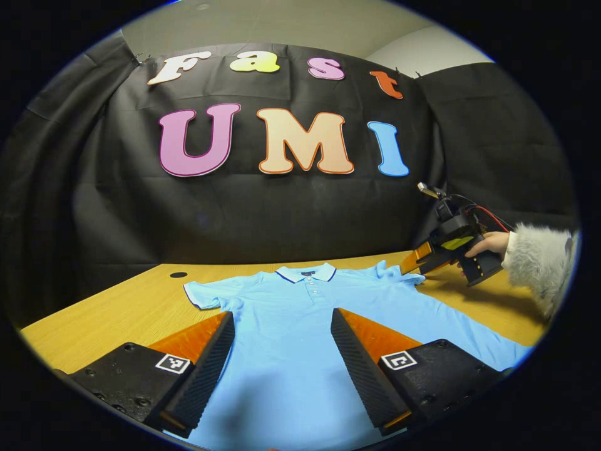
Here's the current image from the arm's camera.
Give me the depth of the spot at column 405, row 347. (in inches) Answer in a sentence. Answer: The distance from the camera to the spot at column 405, row 347 is 3.0 in.
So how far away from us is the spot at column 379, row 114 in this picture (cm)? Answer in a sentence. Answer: The camera is separated from the spot at column 379, row 114 by 71.5 cm.
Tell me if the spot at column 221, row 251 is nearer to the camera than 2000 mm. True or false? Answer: true
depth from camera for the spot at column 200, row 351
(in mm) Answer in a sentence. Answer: Seen from the camera, the spot at column 200, row 351 lies at a depth of 71 mm.
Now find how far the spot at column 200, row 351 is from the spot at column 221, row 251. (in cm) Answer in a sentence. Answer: The estimated distance from the spot at column 200, row 351 to the spot at column 221, row 251 is 61.0 cm.
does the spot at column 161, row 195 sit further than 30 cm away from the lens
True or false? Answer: true
